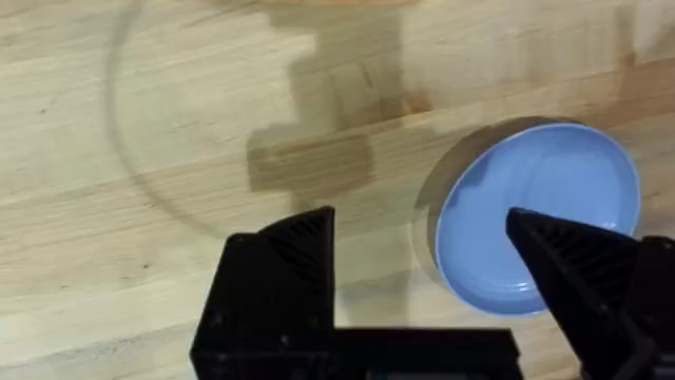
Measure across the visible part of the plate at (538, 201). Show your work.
Physical span ≈ 17.1 cm
Edge pixels: (450, 286), (615, 142)
Span in pixels = √((615 - 450)² + (286 - 142)²) = 219 px
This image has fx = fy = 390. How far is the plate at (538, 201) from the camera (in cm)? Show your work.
Depth = focal length × physical span / span in pixels = 390 × 17.1 / 219 = 30.5 cm
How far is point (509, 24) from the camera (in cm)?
29.6
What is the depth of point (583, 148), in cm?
30.8
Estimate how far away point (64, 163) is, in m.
0.292
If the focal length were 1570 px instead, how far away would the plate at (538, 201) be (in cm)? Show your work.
Depth = focal length × physical span / span in pixels = 1570 × 17.1 / 219 = 122.6 cm
